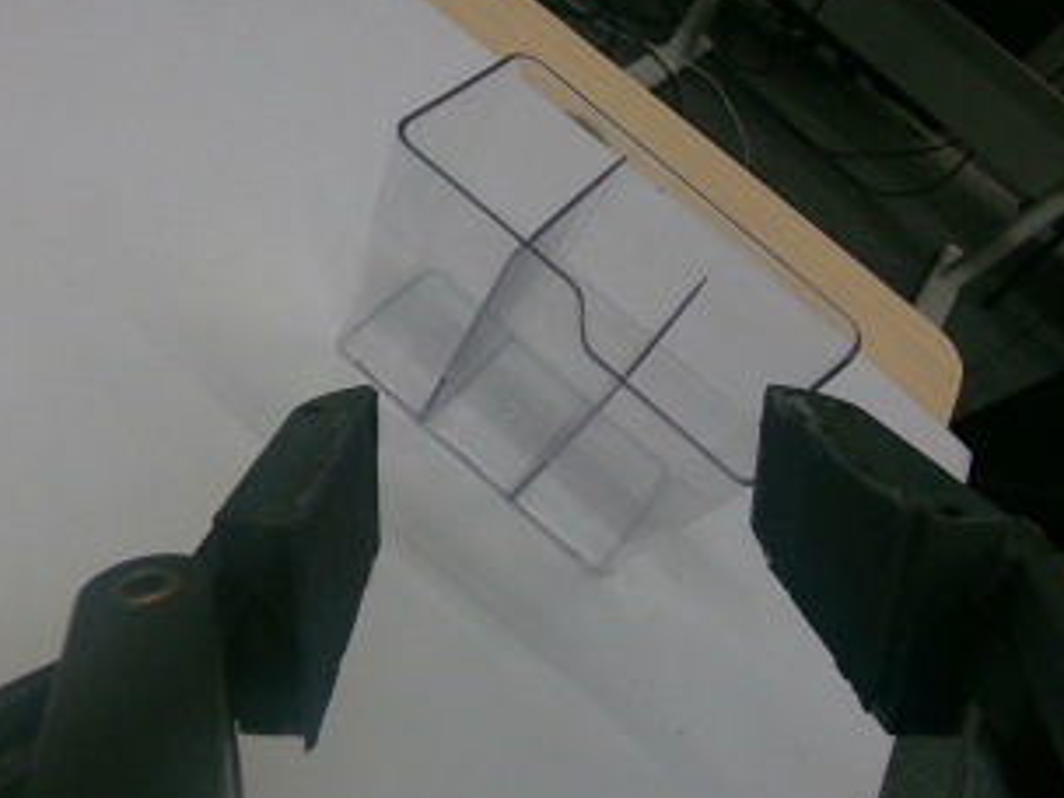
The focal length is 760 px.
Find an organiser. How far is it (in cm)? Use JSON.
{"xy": [509, 288], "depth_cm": 20.3}
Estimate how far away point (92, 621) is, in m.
0.061
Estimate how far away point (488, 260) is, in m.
0.205
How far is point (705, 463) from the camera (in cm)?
19.6
